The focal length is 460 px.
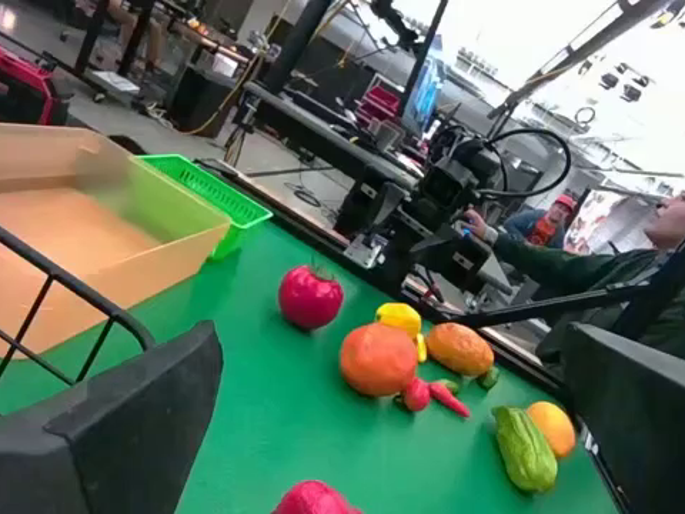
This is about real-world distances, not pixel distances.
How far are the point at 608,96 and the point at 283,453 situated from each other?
4503 millimetres

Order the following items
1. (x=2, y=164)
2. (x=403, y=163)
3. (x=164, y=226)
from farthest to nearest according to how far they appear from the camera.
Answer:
(x=403, y=163), (x=164, y=226), (x=2, y=164)

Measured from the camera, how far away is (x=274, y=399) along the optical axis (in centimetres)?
37.4

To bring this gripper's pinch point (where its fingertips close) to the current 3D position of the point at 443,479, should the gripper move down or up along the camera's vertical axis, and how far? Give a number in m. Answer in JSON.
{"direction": "down", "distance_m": 0.173}

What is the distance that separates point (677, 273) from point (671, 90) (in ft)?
13.139

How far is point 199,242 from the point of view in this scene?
420mm

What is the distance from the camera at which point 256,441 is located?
1.062 feet

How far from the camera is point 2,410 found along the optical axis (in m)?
0.251

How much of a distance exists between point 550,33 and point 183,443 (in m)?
4.134

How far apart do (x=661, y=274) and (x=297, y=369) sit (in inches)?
22.13

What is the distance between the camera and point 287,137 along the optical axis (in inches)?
44.79

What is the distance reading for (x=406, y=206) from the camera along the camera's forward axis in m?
0.580

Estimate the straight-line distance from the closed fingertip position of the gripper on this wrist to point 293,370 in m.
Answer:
0.330

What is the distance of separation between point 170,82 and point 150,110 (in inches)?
12.44

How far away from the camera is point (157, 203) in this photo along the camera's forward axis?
0.501 metres

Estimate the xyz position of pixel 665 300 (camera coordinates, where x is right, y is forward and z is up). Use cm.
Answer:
(47.7, 66.4, -6.4)

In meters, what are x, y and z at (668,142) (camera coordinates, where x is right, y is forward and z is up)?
(2.746, 3.800, 0.967)

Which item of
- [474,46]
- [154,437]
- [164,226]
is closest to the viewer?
[154,437]

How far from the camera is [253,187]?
2.756ft

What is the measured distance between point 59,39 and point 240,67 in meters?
1.571

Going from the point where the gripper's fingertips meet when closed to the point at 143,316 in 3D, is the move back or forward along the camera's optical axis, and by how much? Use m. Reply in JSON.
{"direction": "forward", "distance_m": 0.270}

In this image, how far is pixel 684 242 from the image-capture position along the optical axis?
63.9 cm

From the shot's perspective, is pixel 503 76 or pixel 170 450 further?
pixel 503 76

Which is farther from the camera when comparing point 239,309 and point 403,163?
point 403,163

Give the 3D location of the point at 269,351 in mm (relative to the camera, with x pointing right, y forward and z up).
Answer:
(-68, 428, -88)

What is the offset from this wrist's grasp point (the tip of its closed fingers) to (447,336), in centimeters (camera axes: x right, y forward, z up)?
(13.0, 51.7, -8.8)

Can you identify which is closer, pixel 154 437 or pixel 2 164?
pixel 154 437
